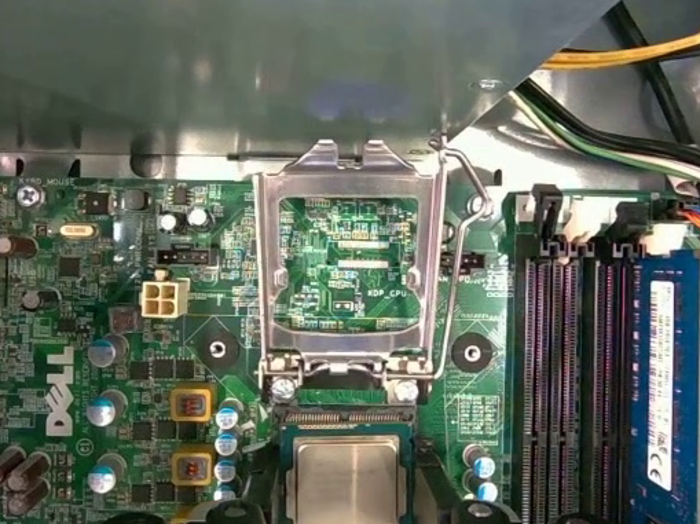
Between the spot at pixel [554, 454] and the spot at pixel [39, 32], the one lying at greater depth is the spot at pixel [554, 454].
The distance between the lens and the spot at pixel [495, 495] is 6.1 inches.
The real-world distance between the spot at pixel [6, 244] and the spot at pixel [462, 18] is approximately 5.3 inches.
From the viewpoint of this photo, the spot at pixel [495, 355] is 6.5 inches away.
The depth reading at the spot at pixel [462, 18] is 2.7 inches.
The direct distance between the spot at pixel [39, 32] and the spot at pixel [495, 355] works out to 5.5 inches.
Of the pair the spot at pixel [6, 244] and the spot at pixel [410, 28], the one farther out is the spot at pixel [6, 244].
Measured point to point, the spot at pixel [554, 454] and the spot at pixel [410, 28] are 5.3 inches apart.
